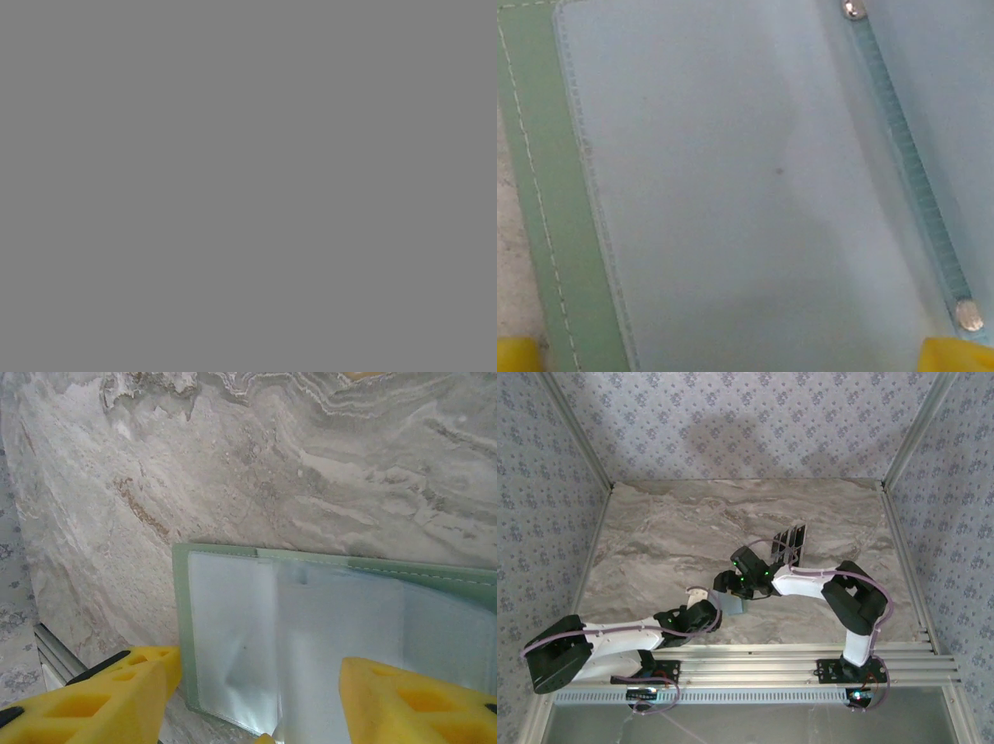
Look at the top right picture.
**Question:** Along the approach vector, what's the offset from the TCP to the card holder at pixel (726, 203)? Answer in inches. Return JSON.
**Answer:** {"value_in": 1.0}

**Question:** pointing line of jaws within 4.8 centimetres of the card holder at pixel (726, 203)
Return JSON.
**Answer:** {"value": true}

